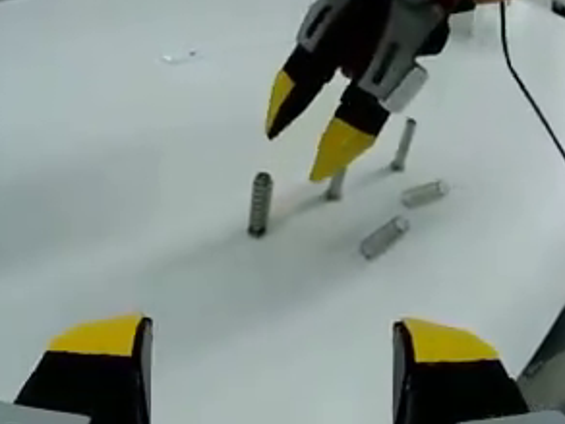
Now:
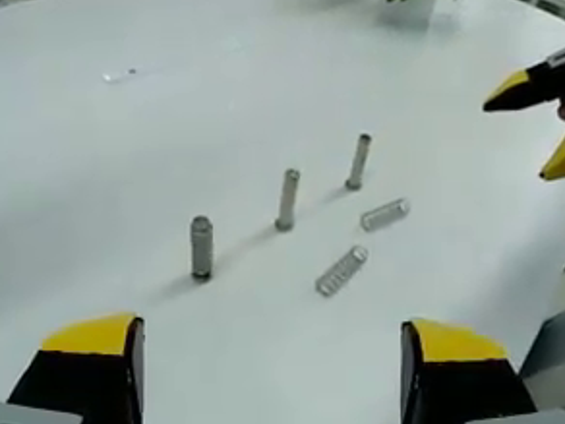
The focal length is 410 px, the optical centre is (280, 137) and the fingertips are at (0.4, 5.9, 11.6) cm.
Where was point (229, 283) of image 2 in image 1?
[280, 241]
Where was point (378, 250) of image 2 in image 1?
[418, 224]
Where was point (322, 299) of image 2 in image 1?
[365, 262]
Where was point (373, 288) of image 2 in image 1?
[412, 256]
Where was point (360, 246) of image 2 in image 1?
[402, 217]
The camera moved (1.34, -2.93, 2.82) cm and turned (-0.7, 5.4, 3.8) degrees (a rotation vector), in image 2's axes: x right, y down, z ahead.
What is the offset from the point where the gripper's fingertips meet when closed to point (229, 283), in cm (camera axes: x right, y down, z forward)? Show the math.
Match in image 1: (280, 241)
Lens distortion: too large to triangulate
Estimated depth ≈ 29.1 cm
Right of the camera ≈ -3.8 cm
Down from the camera ≈ 10.9 cm
Offset = (right, down, depth) - fingertips = (-3.8, 10.9, 29.1) - (0.4, 5.9, 11.6) = (-4.2, 5.0, 17.5) cm
Between the fingers? no
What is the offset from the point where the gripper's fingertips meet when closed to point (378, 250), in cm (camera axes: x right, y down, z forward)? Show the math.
Match in image 1: (418, 224)
Lens distortion: small
With the camera's turn undone = (418, 224) rotated by (0.7, -5.4, -3.8) degrees = (381, 209)
Disparity in y = 209 - 250 = -41 px
Pixels from centre = 209 - 137 = 72 px
Depth = (focal length * move down - pixels from centre * move ahead) / disparity = (410 * (-2.93) - 72 * 2.82) / (-41) = (-1201.3 - 203.04) / (-41) = -1404.34 / (-41) = 34.3 cm
Right of the camera ≈ 8.7 cm
Down from the camera ≈ 10.0 cm
Offset = (right, down, depth) - fingertips = (8.7, 10.0, 34.3) - (0.4, 5.9, 11.6) = (8.3, 4.1, 22.7) cm
Between the fingers? no
